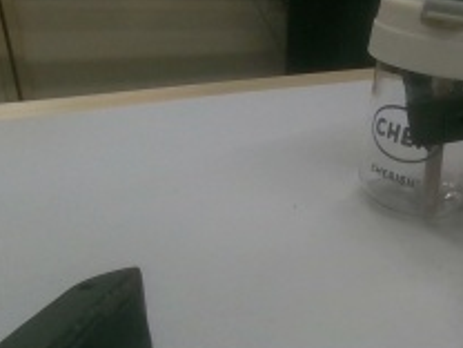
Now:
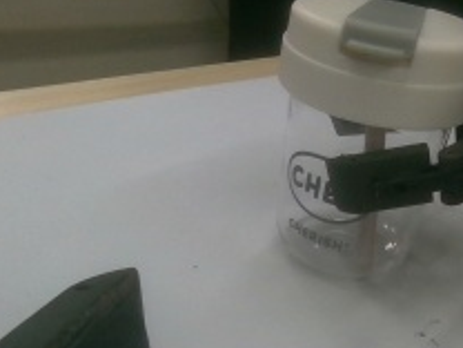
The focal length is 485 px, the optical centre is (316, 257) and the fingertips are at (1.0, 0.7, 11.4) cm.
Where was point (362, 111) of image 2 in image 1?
[435, 65]
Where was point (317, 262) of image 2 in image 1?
[391, 202]
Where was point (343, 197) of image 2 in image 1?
[420, 129]
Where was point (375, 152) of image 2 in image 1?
[444, 99]
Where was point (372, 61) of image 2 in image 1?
[444, 27]
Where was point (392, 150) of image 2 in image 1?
[458, 94]
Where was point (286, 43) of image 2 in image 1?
[377, 23]
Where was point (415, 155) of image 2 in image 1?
out of view
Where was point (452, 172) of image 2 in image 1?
out of view
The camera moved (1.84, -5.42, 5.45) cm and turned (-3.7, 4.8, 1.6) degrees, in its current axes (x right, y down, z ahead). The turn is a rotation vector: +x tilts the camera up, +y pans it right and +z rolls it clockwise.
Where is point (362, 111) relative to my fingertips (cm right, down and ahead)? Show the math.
Match in image 1: (435, 65)
Lens distortion: small
Corrected for the turn = (435, 65) rotated by (3.7, -4.8, -1.6) degrees = (390, 29)
Parallax in y = 29 - 111 = -82 px
Pixels from centre = 29 - 257 = -228 px
Depth = (focal length * move down - pixels from centre * move ahead) / parallax = (485 * (-5.42) - (-228) * 5.45) / (-82) = (-2628.7 - (-1242.6)) / (-82) = -1386.1 / (-82) = 16.9 cm
Right of the camera = (x - centre x) * depth / focal length = (362 - 316) * 16.9 / 485 = 1.6 cm
Down from the camera = (y - centre y) * depth / focal length = (111 - 257) * 16.9 / 485 = -5.1 cm
From the fingertips = (right, down, depth) - fingertips = (1.6, -5.1, 16.9) - (1.0, 0.7, 11.4) = (0.6, -5.8, 5.5) cm
Between the fingers? no
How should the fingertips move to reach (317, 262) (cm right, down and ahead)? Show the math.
Match in image 1: (391, 202)
Lens distortion: small
Corrected for the turn = (391, 202) rotated by (3.7, -4.8, -1.6) degrees = (348, 169)
Parallax in y = 169 - 262 = -93 px
Pixels from centre = 169 - 257 = -88 px
Depth = (focal length * move down - pixels from centre * move ahead) / parallax = (485 * (-5.42) - (-88) * 5.45) / (-93) = (-2628.7 - (-479.6)) / (-93) = -2149.1 / (-93) = 23.1 cm
Right of the camera = (x - centre x) * depth / focal length = (317 - 316) * 23.1 / 485 = 0.0 cm
Down from the camera = (y - centre y) * depth / focal length = (262 - 257) * 23.1 / 485 = 0.2 cm
From the fingertips = (right, down, depth) - fingertips = (0.0, 0.2, 23.1) - (1.0, 0.7, 11.4) = (-1.0, -0.5, 11.7) cm
Between the fingers? no
